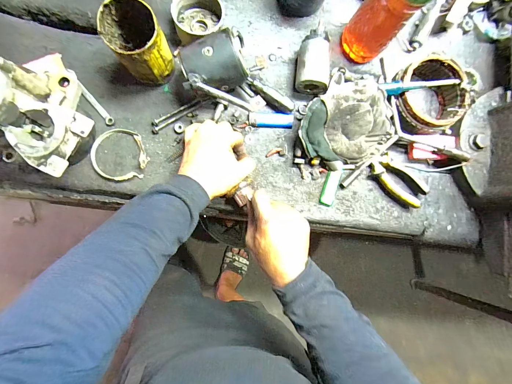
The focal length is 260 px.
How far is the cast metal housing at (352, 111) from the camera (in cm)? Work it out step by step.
Endpoints: (297, 131), (394, 131)
Real size ≈ 16.2 cm
Size in the image = 394 - 297 = 97 px
Depth = focal length · real size / size in the image = 260 · 16.2 / 97 = 43.4 cm
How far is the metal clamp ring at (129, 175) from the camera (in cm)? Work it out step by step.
Endpoints: (89, 158), (149, 158)
Real size ≈ 9.8 cm
Size in the image = 149 - 89 = 60 px
Depth = focal length · real size / size in the image = 260 · 9.8 / 60 = 42.5 cm
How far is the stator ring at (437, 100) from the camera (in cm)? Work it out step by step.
Endpoints: (432, 54), (432, 133)
Real size ≈ 14.4 cm
Size in the image = 133 - 54 = 79 px
Depth = focal length · real size / size in the image = 260 · 14.4 / 79 = 47.4 cm
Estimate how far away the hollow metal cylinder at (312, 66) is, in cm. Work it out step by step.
Endpoints: (315, 30), (308, 94)
Real size ≈ 11.4 cm
Size in the image = √((315 - 308)² + (94 - 30)²) = 64 px
Depth = focal length · real size / size in the image = 260 · 11.4 / 64 = 46.3 cm
